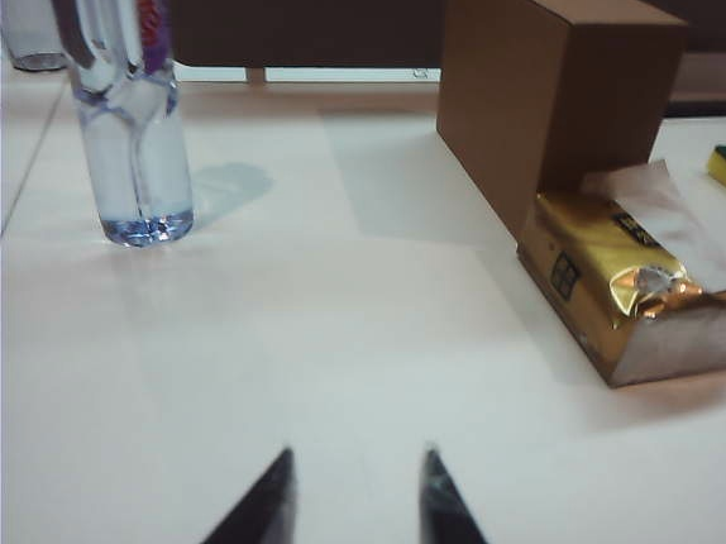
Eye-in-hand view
Query: If the camera pans right, does the tissue box near x=636, y=310 leave the frame later or earlier than whatever is at the centre right now?
Result: later
Query: To slip past the tissue box near x=636, y=310 without contact, should the gripper travel along the left or right part of the frame?
Result: left
